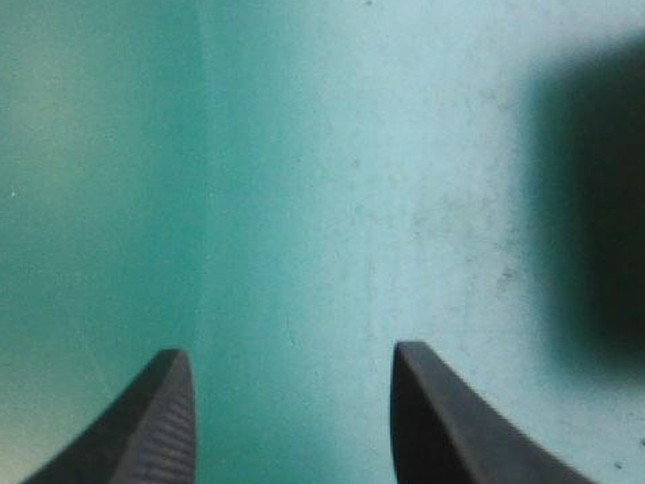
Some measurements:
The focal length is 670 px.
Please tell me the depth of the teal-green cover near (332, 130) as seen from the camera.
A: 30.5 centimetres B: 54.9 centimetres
A
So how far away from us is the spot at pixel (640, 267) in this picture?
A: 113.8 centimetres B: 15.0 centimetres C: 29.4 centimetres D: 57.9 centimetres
C
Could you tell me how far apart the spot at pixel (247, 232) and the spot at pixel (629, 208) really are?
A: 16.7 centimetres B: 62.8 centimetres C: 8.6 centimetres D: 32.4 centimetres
A
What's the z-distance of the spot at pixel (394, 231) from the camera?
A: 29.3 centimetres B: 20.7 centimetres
A
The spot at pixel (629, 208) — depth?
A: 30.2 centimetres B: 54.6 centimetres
A
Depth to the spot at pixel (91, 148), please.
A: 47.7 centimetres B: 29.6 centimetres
B
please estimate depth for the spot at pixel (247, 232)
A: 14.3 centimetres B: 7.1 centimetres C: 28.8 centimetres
C
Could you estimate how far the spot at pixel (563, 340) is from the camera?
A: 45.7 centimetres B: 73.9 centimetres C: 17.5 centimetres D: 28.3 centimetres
D
